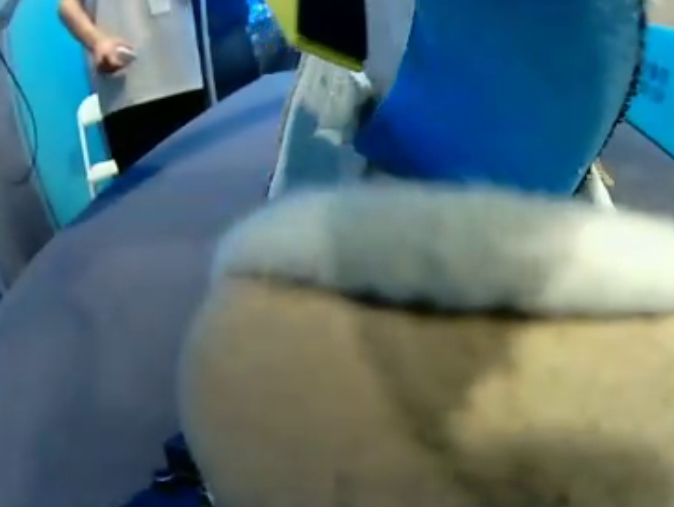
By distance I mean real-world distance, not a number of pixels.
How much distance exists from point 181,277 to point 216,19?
1991mm

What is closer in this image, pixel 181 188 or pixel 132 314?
pixel 132 314

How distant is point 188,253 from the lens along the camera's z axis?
25.6 cm

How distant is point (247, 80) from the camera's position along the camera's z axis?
6.566ft

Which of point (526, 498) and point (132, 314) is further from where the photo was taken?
point (132, 314)

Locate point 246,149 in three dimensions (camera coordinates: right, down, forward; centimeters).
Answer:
(-10.3, -11.1, 41.1)

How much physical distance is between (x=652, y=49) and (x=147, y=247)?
54.9 centimetres

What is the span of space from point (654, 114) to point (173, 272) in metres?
0.497

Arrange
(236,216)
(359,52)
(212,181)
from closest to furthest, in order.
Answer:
(359,52) → (236,216) → (212,181)

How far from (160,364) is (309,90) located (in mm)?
148

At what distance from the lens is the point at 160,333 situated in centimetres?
19.5

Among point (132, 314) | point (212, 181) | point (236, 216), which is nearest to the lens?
point (132, 314)

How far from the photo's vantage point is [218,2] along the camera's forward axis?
5.408ft

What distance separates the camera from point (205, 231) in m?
0.276

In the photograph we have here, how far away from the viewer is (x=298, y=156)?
0.098 meters

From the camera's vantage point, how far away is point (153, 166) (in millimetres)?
434

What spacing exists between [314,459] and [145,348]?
179mm

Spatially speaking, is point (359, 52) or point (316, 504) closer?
point (316, 504)

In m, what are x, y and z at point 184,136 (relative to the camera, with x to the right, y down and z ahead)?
(-0.227, -0.162, 0.518)

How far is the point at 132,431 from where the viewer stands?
0.147m

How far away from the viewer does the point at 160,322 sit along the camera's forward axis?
0.666 ft

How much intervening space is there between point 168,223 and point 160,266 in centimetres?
6.1

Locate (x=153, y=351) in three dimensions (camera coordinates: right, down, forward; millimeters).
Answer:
(-100, 49, 186)
